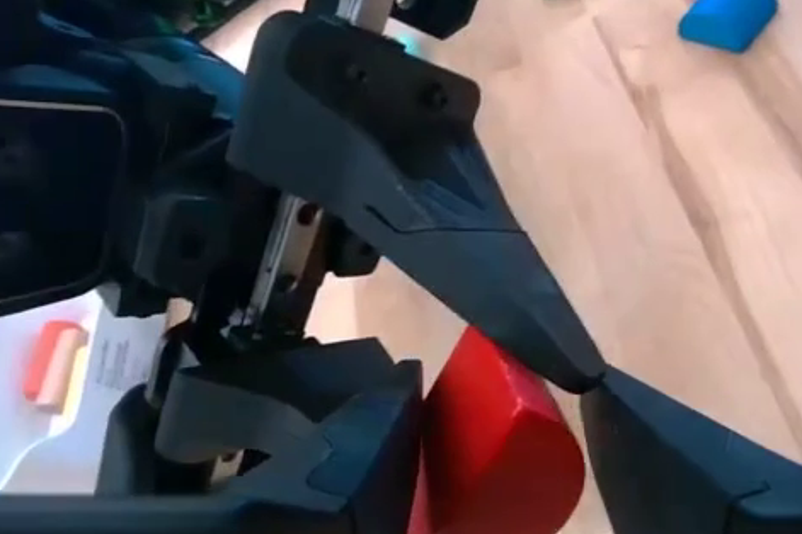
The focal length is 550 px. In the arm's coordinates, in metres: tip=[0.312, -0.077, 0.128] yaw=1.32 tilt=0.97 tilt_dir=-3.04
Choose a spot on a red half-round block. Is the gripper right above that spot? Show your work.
Red half-round block: at (503, 460)
Where the gripper would land: (503, 394)
Offset right in the image ≈ 0.008 m
Offset up in the image ≈ -0.019 m
Image right, in the arm's axes = (cos(yaw), sin(yaw)) = (cos(1.32), sin(1.32)) = (0.248, 0.969)
Image up, in the arm's axes = (-sin(yaw), cos(yaw)) = (-0.969, 0.248)
Move = offset right · image right + offset up · image up = 0.008 · (0.248, 0.969) + (-0.019) · (-0.969, 0.248) = (0.020, 0.003) m
New position = tip + move = (0.312, -0.077) + (0.020, 0.003) = (0.332, -0.074) m
Distance to move = √(0.020² + 0.003²) = 0.02022 m
Lined up (within 0.02 m)? 0.02022 ≥ 0.02, so no
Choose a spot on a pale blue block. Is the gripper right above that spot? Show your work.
Pale blue block: at (729, 14)
Where the gripper would land: (503, 394)
Offset right in the image ≈ 0.088 m
Offset up in the image ≈ 0.216 m
Image right, in the arm's axes = (cos(yaw), sin(yaw)) = (cos(1.32), sin(1.32)) = (0.248, 0.969)
Image up, in the arm's axes = (-sin(yaw), cos(yaw)) = (-0.969, 0.248)
Move = offset right · image right + offset up · image up = 0.088 · (0.248, 0.969) + 0.216 · (-0.969, 0.248) = (-0.187, 0.139) m
New position = tip + move = (0.312, -0.077) + (-0.187, 0.139) = (0.125, 0.062) m
Distance to move = √((-0.187)² + 0.139²) = 0.233 m
Lined up (within 0.02 m)? 0.233 ≥ 0.02, so no
